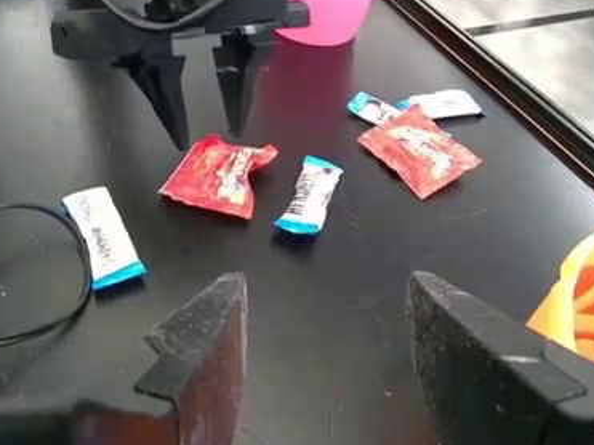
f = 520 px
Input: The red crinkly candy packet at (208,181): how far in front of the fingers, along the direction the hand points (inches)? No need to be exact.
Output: 11
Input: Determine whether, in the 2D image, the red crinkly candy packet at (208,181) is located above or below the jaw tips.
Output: above
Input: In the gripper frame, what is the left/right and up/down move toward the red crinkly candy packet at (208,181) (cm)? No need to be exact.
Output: 7 left; 6 down
